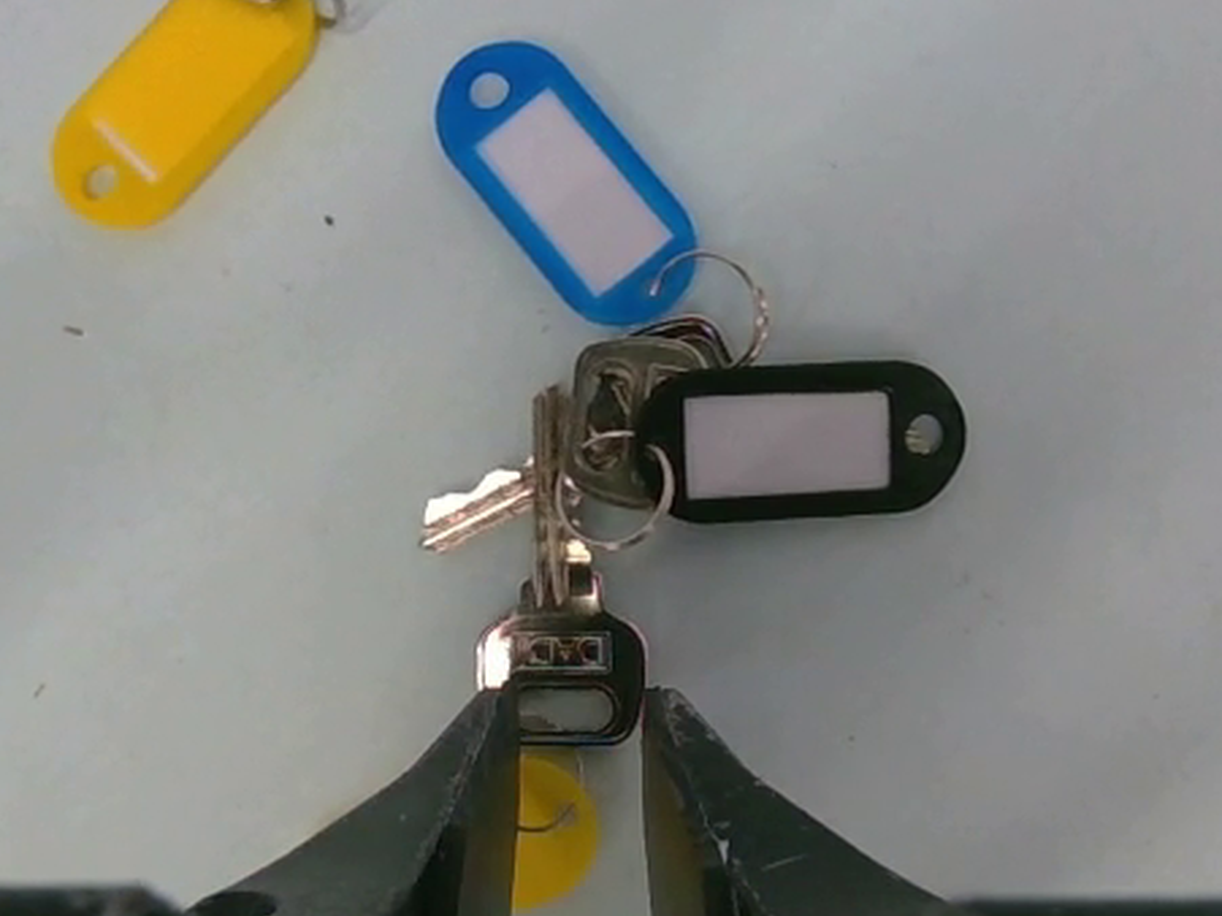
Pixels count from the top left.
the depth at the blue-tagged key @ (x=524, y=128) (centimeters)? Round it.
About 16 cm from the camera.
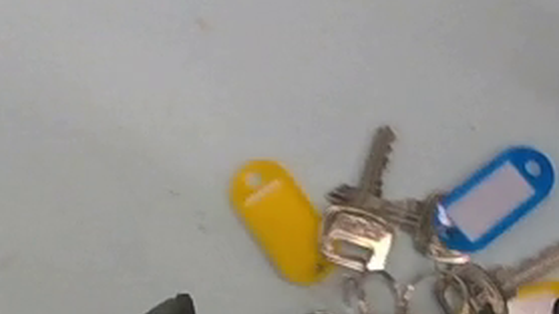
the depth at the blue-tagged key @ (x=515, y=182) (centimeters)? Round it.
About 29 cm from the camera.
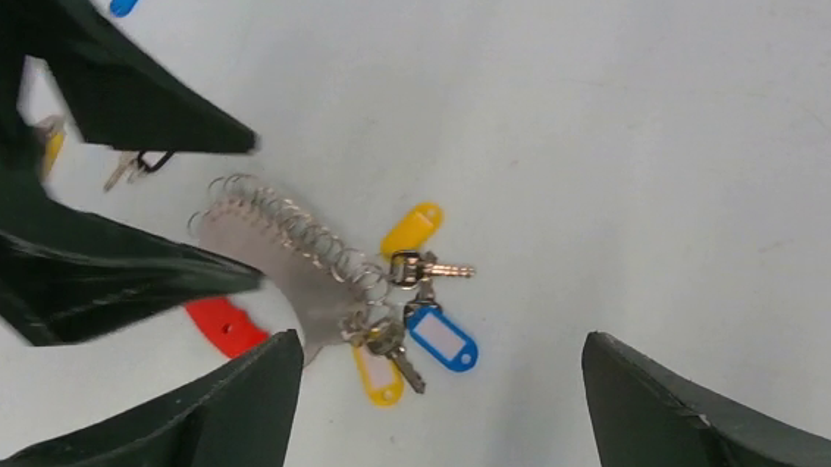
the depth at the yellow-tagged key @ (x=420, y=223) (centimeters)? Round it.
About 37 cm from the camera.
